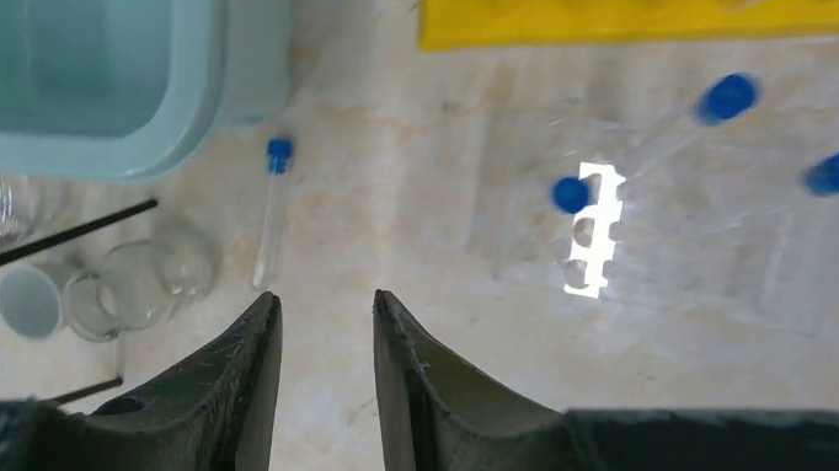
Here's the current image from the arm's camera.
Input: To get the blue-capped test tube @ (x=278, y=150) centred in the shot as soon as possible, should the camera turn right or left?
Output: Left.
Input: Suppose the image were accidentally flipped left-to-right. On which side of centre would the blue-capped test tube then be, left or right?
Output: Right.
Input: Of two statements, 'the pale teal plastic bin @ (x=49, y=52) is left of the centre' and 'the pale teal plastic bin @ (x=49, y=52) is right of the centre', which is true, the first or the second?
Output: The first.
